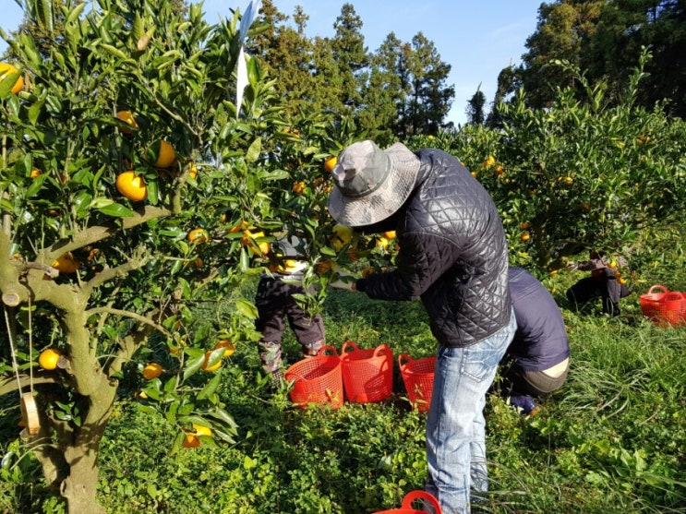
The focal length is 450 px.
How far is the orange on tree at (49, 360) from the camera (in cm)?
149.1
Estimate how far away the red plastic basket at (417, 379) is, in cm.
271.9
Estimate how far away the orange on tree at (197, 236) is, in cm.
149.6
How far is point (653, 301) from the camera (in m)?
3.656
